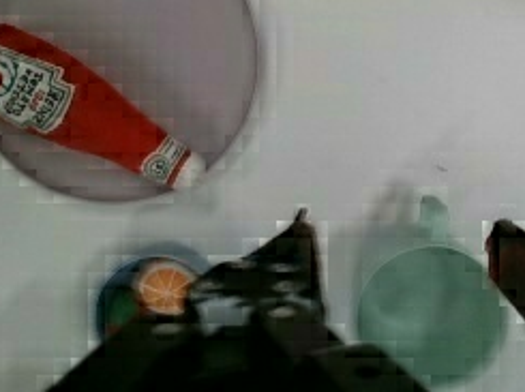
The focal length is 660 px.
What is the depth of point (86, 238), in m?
0.564
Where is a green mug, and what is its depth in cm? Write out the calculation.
Pixel: (440, 333)
Opposite edges: (358, 336), (478, 262)
Apparent size = sqrt((478 - 358)**2 + (336 - 262)**2) = 141 px
True size ~ 12.2 cm
Distance from the camera = focal length * true size / apparent size = 660 * 12.2 / 141 = 57.1 cm
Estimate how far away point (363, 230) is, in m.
0.570
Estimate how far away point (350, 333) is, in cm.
56.5
